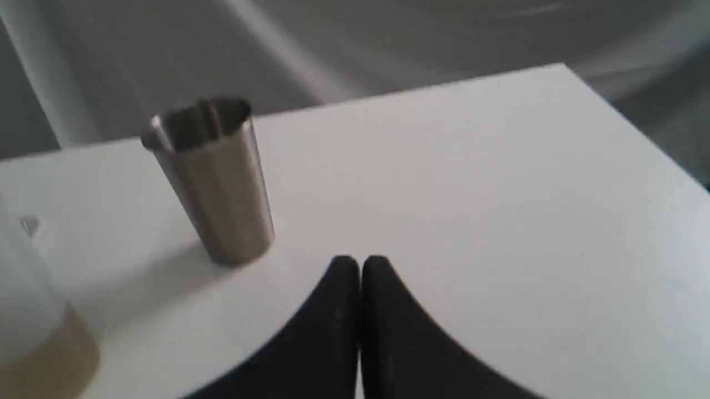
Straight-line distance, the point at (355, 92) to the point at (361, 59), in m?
0.084 m
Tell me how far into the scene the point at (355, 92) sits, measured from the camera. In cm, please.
120.0 cm
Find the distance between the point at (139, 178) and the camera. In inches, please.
24.5 in
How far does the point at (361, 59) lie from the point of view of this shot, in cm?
115.3 cm
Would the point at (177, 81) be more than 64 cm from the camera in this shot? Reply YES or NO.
YES
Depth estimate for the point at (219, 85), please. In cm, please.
115.0 cm
